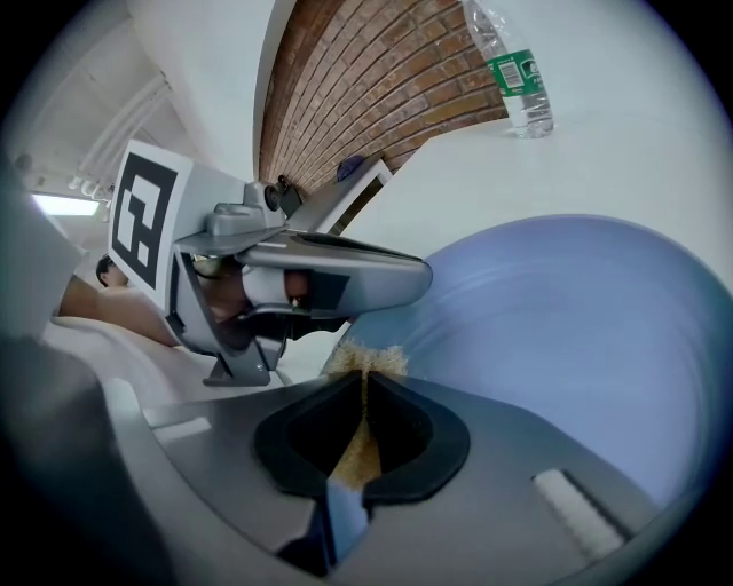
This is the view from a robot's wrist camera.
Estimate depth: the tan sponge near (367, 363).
4.0 in.
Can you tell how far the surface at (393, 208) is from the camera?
10.2 in.
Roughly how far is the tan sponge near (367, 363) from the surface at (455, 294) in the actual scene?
2.8 in.
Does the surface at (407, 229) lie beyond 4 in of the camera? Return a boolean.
True
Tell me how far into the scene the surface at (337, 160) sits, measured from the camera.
36.9 in.
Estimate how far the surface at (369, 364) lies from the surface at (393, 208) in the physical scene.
9.2 in.
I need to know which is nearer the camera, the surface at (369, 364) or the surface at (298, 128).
The surface at (369, 364).
